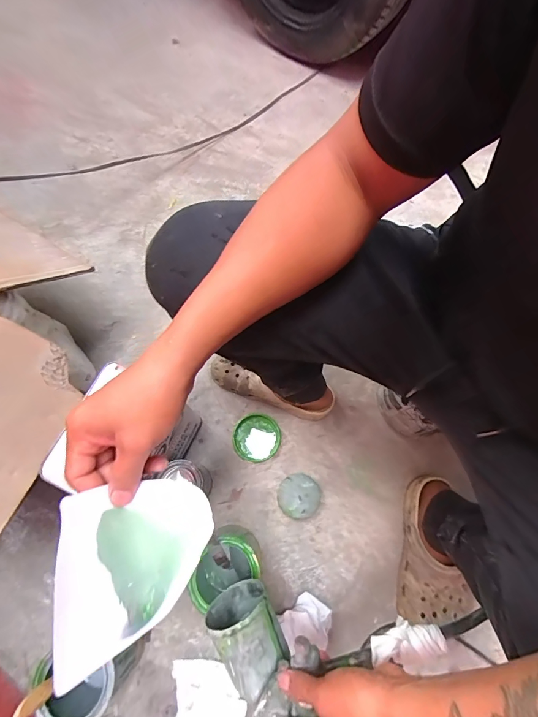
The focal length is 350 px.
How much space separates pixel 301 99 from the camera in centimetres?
103.0

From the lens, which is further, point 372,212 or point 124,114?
point 124,114

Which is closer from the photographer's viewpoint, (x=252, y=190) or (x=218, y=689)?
(x=218, y=689)

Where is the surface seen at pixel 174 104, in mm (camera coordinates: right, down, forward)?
(-275, -739, 1012)

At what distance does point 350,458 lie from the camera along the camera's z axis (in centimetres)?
66.0

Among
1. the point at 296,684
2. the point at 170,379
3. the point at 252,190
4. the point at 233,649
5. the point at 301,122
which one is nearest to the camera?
the point at 170,379

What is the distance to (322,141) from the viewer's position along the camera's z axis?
11.08 inches

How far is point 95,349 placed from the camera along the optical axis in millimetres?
730

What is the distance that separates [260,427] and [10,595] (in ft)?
1.679

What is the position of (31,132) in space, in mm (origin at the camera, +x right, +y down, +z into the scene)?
(-607, -578, 889)

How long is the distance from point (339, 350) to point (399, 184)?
0.540 feet

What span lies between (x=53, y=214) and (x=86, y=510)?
2.773ft

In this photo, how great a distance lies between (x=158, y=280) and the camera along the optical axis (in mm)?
335

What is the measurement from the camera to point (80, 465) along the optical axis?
0.261 m

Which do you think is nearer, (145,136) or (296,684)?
(296,684)

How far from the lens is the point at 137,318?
0.765 meters

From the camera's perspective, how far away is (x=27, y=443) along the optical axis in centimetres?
43.2

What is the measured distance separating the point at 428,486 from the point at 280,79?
3.857ft

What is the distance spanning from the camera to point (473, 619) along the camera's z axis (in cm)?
42.9

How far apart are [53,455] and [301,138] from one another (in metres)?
1.003

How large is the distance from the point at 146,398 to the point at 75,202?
0.815m

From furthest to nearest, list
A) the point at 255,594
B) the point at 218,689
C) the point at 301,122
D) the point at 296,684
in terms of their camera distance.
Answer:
the point at 301,122
the point at 218,689
the point at 255,594
the point at 296,684

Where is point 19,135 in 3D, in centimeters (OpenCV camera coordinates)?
(-62.8, -56.1, 87.6)
